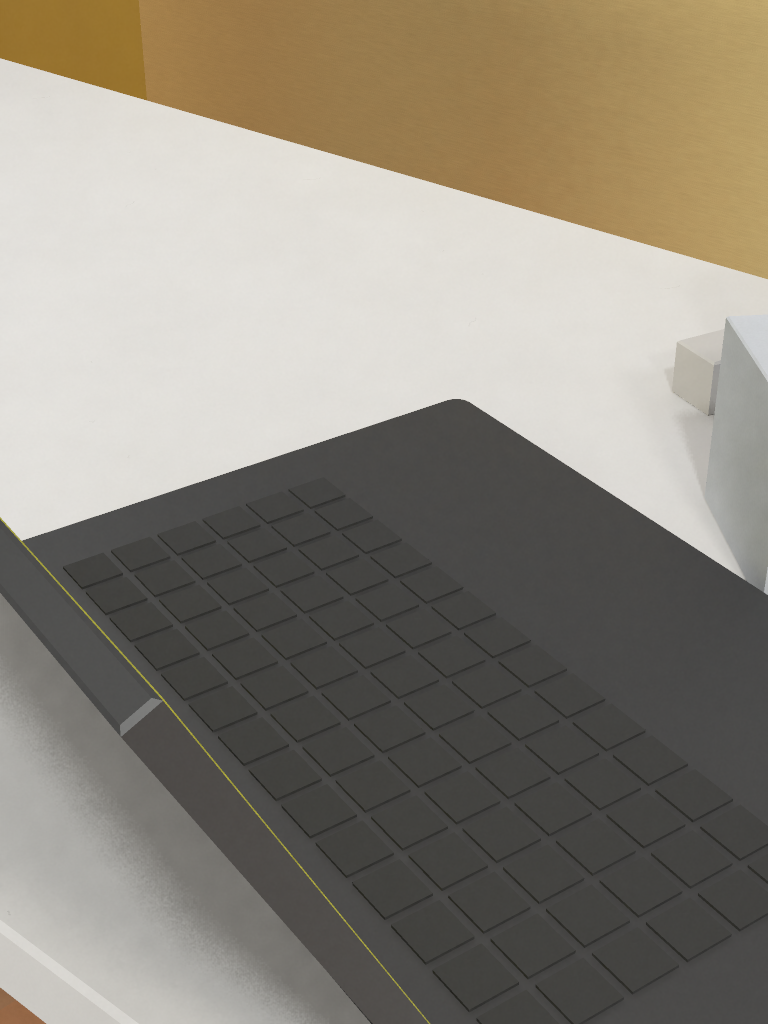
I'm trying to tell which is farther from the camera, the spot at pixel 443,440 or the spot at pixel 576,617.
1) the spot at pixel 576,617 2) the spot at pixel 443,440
2) the spot at pixel 443,440
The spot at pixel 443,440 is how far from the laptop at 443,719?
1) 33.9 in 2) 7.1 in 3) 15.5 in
2) 7.1 in
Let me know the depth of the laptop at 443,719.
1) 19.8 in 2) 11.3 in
1) 19.8 in
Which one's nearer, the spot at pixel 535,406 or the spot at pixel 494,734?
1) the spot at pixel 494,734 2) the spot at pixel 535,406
1) the spot at pixel 494,734
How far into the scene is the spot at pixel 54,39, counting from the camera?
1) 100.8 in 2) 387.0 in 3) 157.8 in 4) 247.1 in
1) 100.8 in
